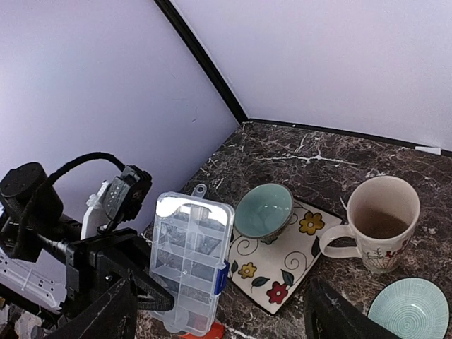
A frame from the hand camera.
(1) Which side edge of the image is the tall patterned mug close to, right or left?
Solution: Right
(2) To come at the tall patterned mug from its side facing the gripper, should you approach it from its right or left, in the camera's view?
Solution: Left
